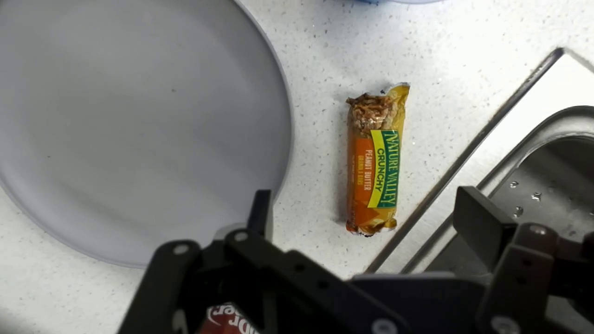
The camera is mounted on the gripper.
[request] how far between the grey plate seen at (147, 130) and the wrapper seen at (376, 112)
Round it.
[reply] 8 in
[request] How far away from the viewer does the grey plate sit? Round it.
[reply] 11 in
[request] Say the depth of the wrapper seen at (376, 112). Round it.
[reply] 10 in
